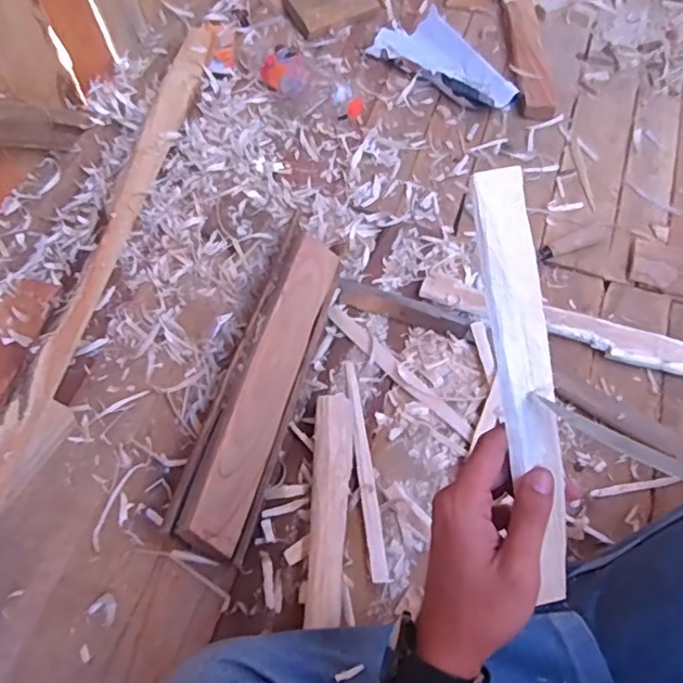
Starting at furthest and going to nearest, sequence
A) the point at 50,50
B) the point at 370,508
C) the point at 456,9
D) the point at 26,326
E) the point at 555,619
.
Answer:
the point at 456,9 > the point at 50,50 > the point at 26,326 > the point at 370,508 > the point at 555,619

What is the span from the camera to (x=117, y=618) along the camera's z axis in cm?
62.5

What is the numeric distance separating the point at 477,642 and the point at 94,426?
0.52 meters

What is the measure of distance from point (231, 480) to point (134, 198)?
42.0 cm

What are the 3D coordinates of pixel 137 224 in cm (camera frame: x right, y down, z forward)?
(-28.2, -16.1, 85.4)

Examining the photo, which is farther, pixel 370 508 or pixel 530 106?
pixel 530 106

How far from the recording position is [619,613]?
1.678 ft

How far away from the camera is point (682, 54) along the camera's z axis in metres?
1.06

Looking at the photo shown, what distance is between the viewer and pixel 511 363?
0.34 metres

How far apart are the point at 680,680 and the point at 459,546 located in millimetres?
298

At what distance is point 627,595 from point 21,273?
0.77 meters

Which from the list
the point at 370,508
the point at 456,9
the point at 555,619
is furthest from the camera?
the point at 456,9

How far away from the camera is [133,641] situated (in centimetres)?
61.8

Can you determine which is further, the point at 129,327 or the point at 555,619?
the point at 129,327

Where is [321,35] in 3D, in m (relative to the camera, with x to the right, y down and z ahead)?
(-0.035, -0.527, 1.064)

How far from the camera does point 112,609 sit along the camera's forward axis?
2.061 feet

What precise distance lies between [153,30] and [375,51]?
371mm

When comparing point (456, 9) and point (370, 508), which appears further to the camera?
point (456, 9)

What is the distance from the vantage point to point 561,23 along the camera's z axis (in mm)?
1088

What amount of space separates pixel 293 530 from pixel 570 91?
82.4 cm

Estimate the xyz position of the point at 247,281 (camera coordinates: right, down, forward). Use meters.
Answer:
(-0.125, -0.080, 0.823)

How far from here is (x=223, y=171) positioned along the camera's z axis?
2.981ft

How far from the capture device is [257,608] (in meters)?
0.63
